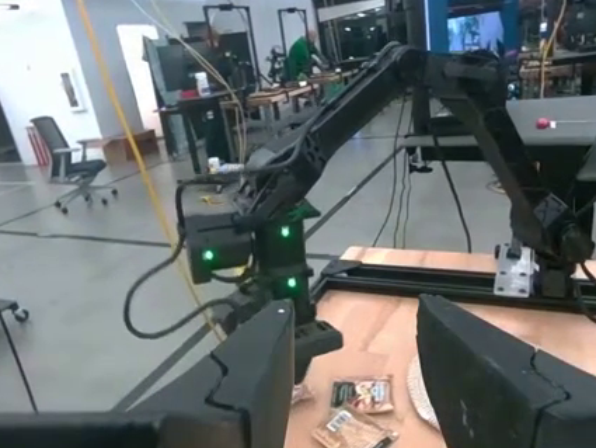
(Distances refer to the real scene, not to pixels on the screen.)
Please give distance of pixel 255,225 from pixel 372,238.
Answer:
104.2 inches.
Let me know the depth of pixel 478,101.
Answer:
20.5 inches.
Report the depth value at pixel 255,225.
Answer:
18.9 inches.
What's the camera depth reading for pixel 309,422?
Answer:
20.8 inches.
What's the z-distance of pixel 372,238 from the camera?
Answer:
120.8 inches.
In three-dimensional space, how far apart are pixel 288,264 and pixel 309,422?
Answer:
7.5 inches.
